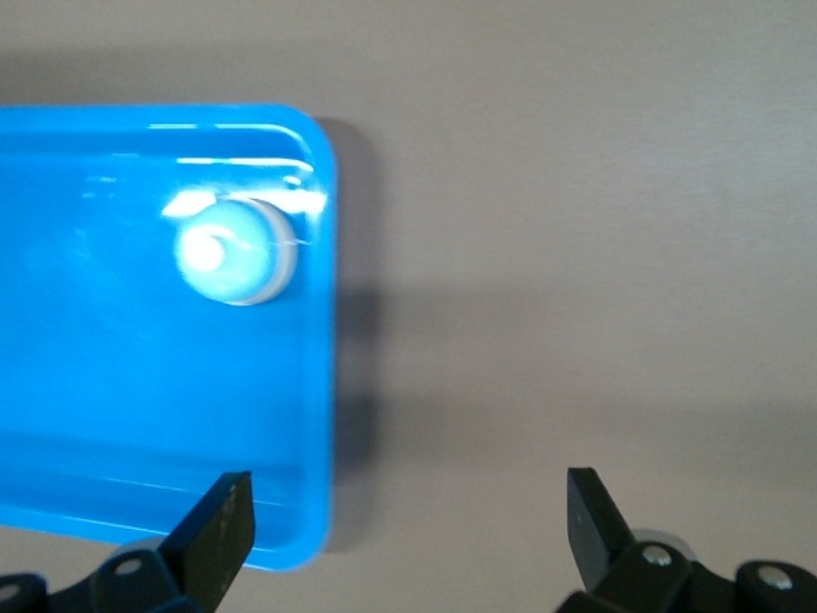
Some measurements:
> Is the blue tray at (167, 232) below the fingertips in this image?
no
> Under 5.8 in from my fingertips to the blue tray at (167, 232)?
no
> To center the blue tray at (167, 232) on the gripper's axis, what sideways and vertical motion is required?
left 6.3 in, up 2.8 in
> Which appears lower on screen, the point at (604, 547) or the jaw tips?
the point at (604, 547)
